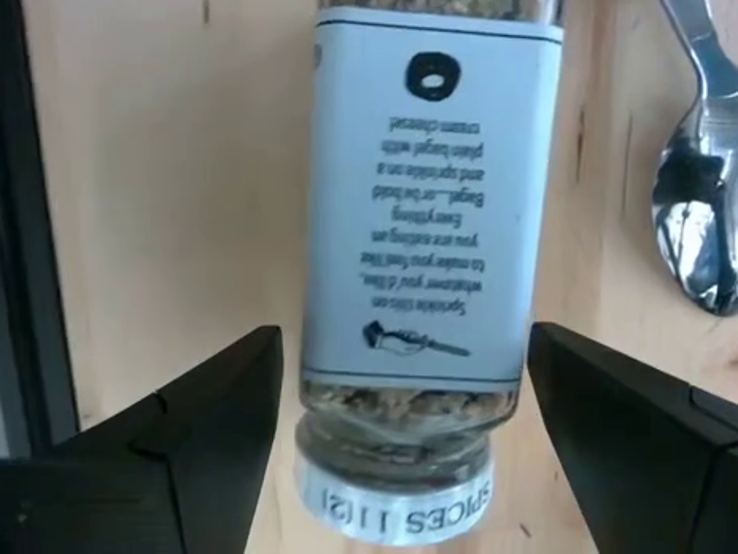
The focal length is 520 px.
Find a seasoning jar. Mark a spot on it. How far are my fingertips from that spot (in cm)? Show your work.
Where the fingertips would meet: at (418, 350), depth ≈ 10.9 cm
Seasoning jar: at (439, 50), depth ≈ 8.2 cm
Forward = object depth - fingertip depth = 8.2 - 10.9 = -2.7 cm
Right of the fingertips ≈ 0.1 cm
Down from the fingertips ≈ -5.2 cm
Total distance = √(forward² + right² + down²) = √((-2.7)² + 0.1² + (-5.2)²) = 5.9 cm
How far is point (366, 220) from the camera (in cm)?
8.7
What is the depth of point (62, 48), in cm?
12.0
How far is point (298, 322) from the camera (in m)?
0.135
